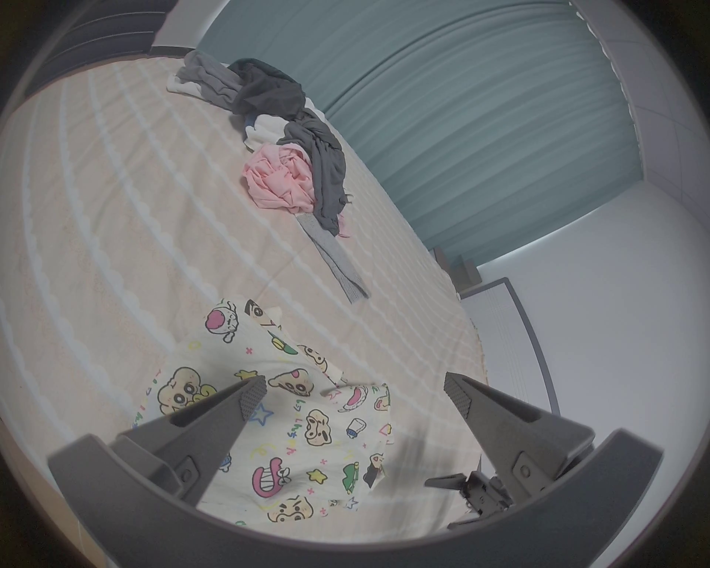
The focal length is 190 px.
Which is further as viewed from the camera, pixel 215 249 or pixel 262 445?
pixel 215 249

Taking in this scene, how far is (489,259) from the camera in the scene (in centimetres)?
155.2

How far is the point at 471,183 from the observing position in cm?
116.5

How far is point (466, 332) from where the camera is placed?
862 millimetres

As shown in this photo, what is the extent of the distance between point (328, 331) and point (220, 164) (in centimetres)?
36.8

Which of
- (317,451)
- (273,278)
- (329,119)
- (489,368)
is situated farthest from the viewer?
(329,119)

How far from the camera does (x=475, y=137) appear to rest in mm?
949

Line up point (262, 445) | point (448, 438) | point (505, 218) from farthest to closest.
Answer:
point (505, 218), point (448, 438), point (262, 445)

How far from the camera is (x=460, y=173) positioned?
1.141 metres

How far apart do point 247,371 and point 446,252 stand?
1.833 m

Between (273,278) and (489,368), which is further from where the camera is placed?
(489,368)

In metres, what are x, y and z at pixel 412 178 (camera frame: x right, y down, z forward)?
(0.419, -0.768, 1.256)

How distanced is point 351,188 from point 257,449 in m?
0.765

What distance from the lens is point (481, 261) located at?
160.1cm

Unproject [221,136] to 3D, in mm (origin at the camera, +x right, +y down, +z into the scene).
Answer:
(-279, -310, 289)

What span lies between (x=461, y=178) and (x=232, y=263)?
4.941 ft

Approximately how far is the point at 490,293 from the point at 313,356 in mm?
1536

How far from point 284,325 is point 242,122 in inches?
20.01

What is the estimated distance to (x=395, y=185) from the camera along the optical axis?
1321 mm

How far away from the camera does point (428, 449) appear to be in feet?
1.300

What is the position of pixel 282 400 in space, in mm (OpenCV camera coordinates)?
(-82, 134, 192)

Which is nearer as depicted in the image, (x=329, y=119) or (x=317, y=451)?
(x=317, y=451)

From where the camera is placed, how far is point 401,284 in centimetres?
66.4
